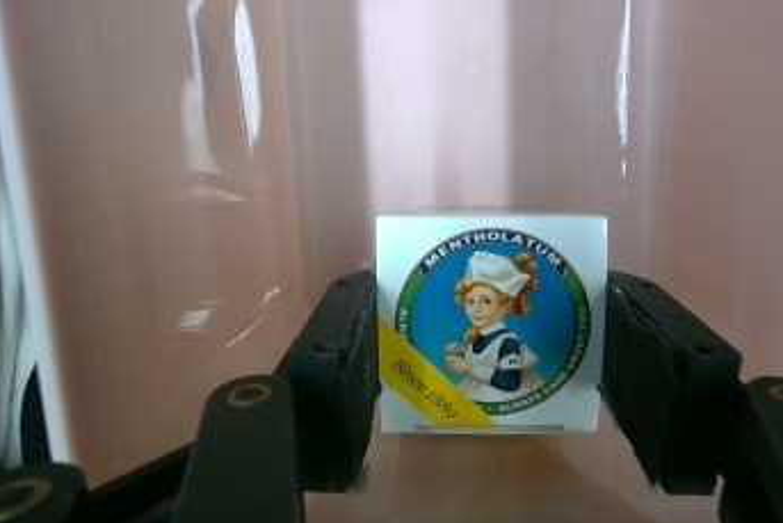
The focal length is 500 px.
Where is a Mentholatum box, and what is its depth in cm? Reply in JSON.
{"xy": [510, 259], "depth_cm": 9.4}
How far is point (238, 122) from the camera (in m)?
0.190
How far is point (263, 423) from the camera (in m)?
0.063
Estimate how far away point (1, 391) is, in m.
0.250
